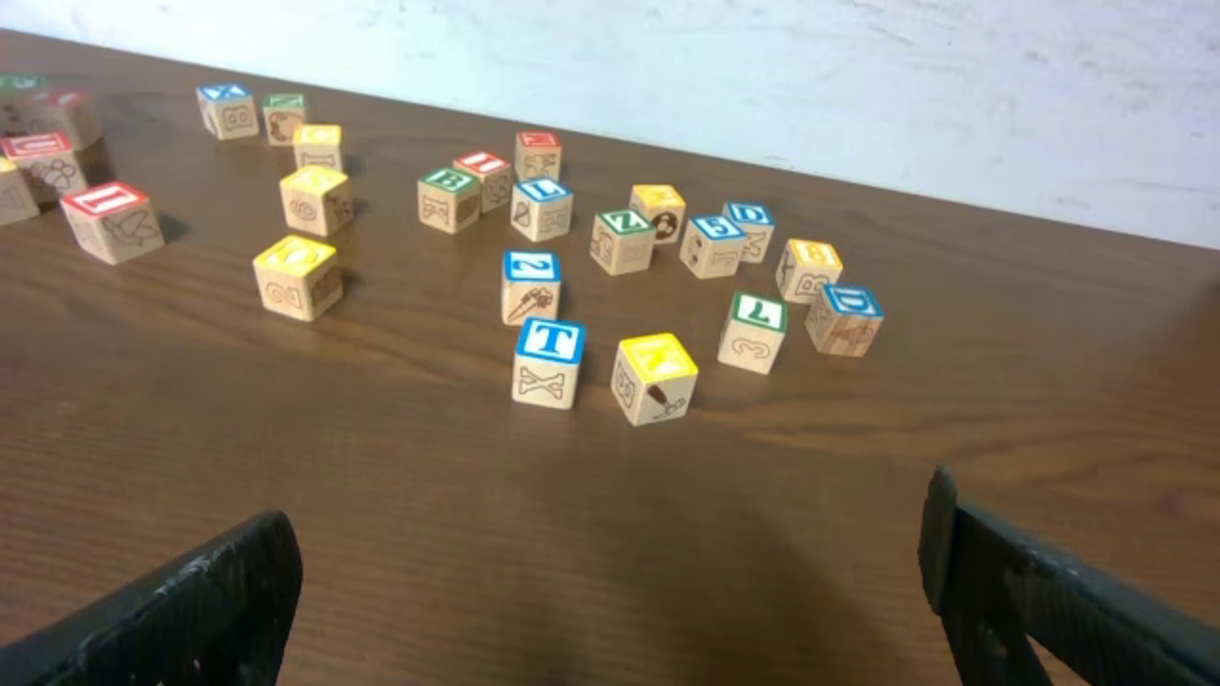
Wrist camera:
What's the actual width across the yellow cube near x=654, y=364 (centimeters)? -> 4.3 cm
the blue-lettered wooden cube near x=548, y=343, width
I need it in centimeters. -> 2.9 cm
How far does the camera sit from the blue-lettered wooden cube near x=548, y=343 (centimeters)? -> 28.6 cm
